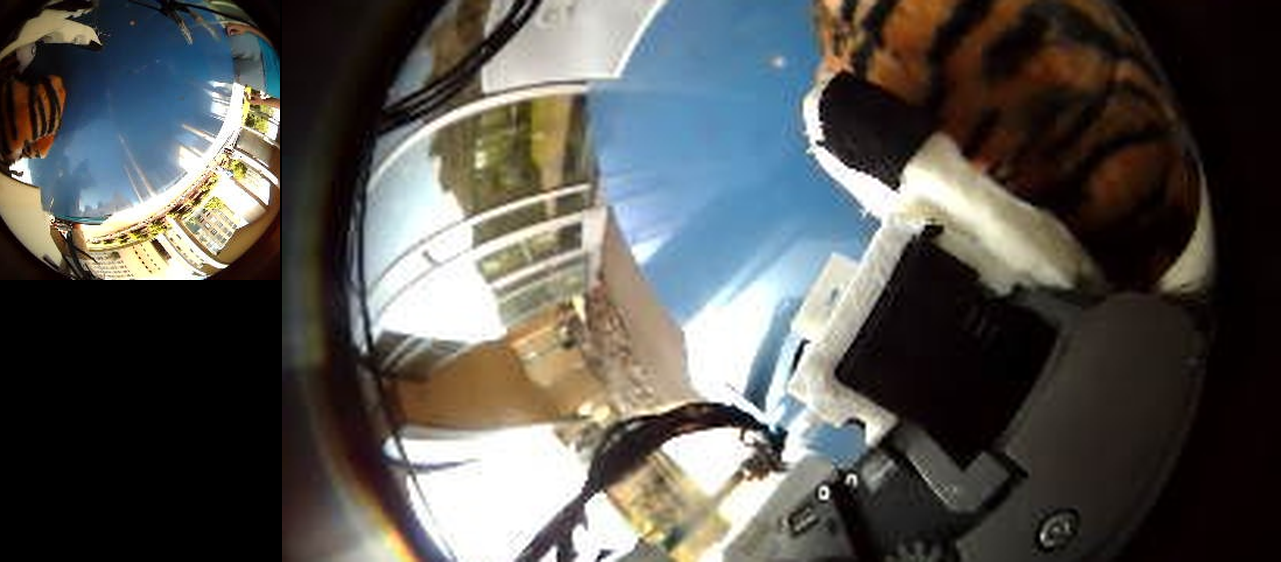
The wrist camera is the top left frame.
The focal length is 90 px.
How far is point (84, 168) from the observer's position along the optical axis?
10.2 centimetres

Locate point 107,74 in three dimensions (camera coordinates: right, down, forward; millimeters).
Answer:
(-31, -63, 68)

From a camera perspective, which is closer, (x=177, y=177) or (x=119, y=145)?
(x=119, y=145)

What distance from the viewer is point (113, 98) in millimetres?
82

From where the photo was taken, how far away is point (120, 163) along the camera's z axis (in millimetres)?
123

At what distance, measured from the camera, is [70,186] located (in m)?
0.10

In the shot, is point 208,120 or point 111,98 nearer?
point 111,98

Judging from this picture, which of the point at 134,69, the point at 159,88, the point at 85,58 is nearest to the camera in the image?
the point at 85,58

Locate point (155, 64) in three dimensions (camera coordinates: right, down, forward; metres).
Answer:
(0.020, -0.088, 0.080)

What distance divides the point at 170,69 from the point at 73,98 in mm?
122

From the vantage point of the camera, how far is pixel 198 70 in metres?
0.11

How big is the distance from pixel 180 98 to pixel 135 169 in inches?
5.20

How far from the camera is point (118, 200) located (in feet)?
0.55

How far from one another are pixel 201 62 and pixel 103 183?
0.28m

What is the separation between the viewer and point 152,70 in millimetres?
83

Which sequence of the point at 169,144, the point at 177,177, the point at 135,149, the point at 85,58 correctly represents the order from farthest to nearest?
the point at 177,177, the point at 169,144, the point at 135,149, the point at 85,58

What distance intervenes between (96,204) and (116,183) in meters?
0.08

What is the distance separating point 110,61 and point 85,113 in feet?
0.19

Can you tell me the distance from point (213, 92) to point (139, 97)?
20.1 cm

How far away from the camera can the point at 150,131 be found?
122 millimetres

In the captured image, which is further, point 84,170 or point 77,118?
point 84,170

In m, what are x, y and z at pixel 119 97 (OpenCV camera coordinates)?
(-0.021, -0.044, 0.084)

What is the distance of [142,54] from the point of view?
6.9 centimetres
